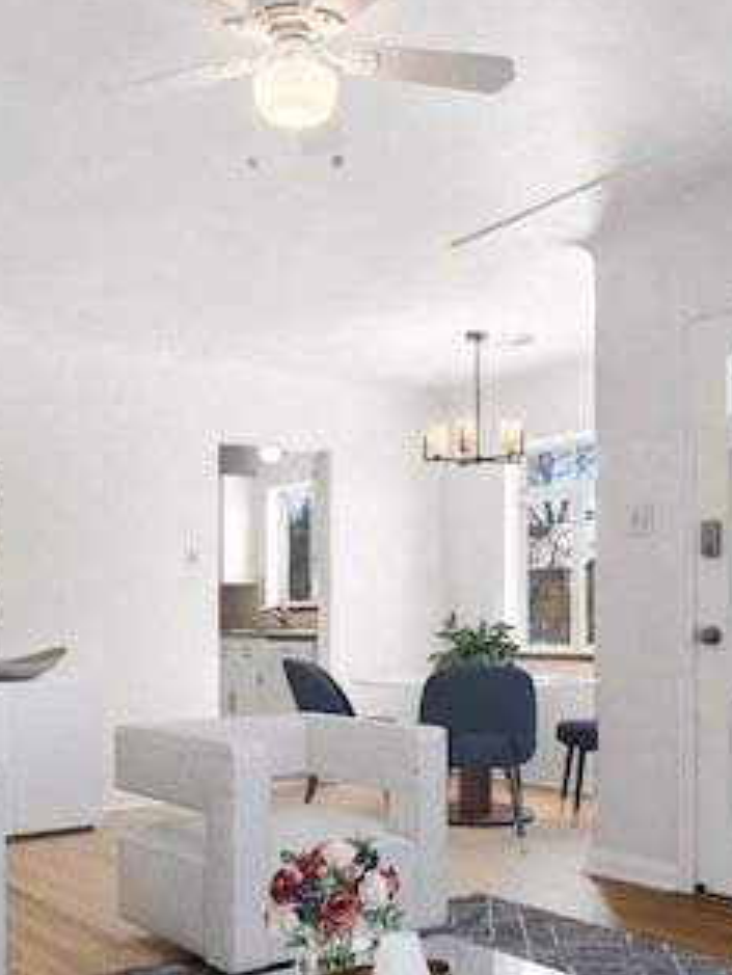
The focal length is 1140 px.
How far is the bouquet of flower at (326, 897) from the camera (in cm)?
190.2
